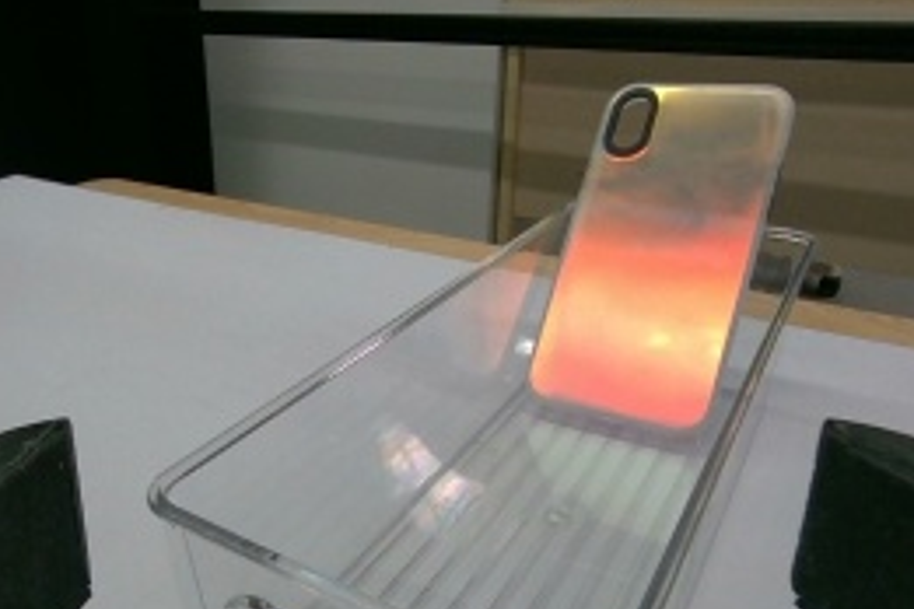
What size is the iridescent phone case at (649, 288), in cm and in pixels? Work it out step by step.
Actual size ≈ 14.2 cm
Edge pixels: (614, 414), (706, 84)
Size in pixels = √((706 − 614)² + (414 − 84)²) = 343 px
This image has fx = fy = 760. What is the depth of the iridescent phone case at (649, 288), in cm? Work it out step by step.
Depth = focal length × actual size ÷ size in pixels = 760 × 14.2 ÷ 343 = 31.5 cm
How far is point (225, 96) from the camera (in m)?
1.788
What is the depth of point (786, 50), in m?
0.916
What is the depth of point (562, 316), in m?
0.315
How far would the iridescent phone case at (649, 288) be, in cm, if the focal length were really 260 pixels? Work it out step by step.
Depth = focal length × actual size ÷ size in pixels = 260 × 14.2 ÷ 343 = 10.8 cm
